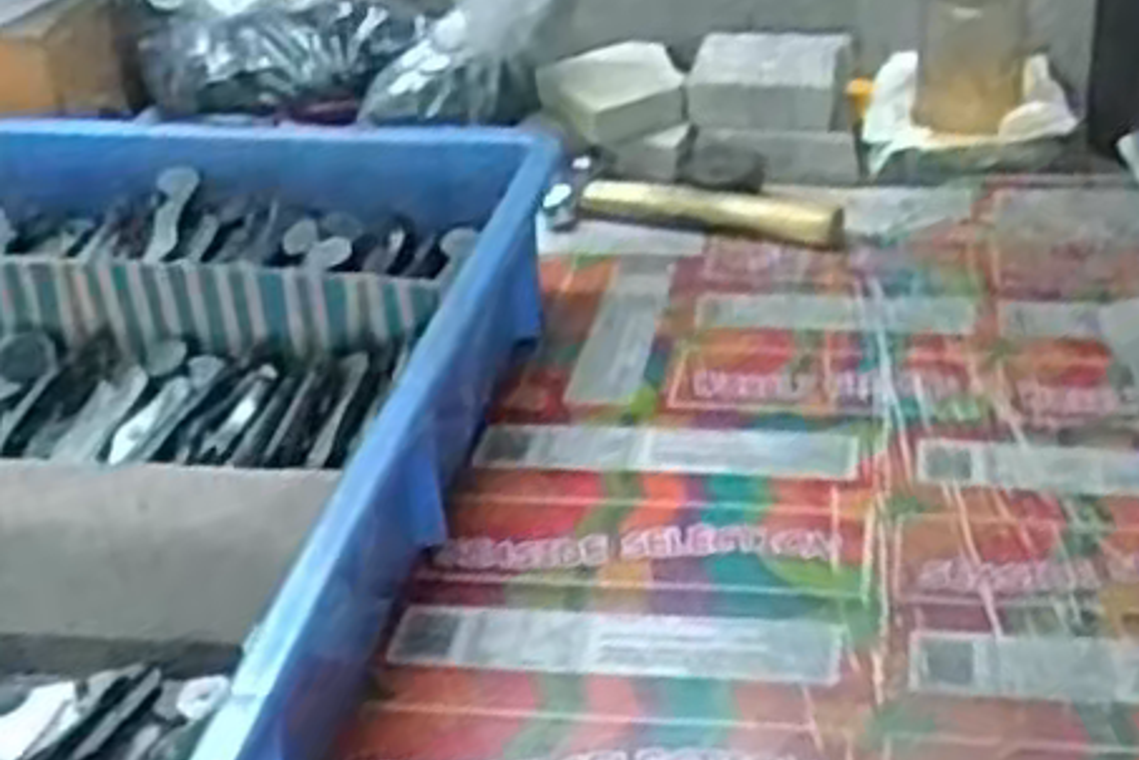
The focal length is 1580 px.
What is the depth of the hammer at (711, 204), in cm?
82.5
